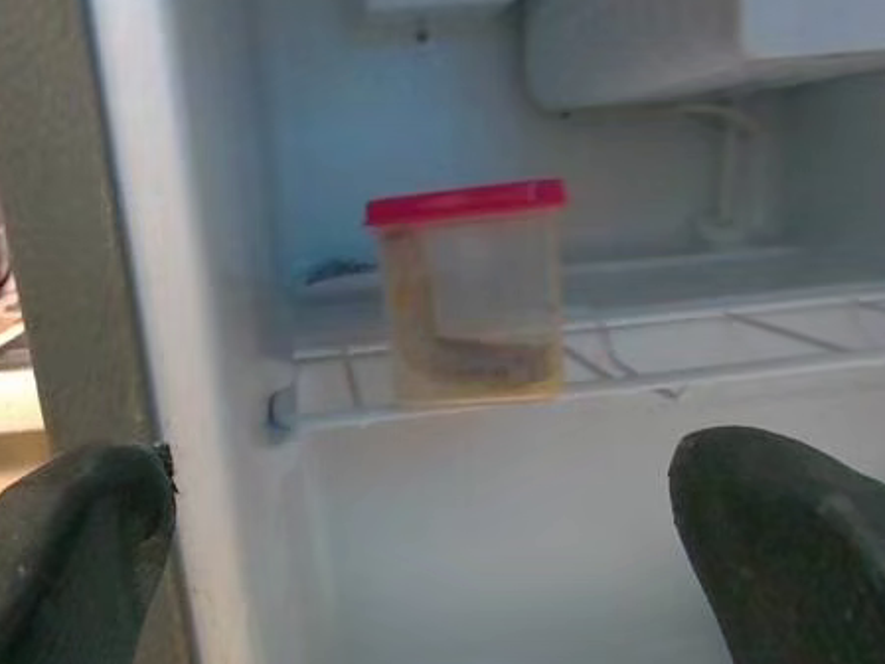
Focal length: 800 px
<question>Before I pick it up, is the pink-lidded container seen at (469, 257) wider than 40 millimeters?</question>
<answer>Yes</answer>
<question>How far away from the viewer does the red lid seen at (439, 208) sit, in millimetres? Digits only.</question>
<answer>249</answer>
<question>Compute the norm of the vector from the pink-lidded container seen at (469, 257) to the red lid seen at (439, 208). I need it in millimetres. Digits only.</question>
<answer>19</answer>
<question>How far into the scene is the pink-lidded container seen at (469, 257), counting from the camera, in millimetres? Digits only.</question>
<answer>257</answer>
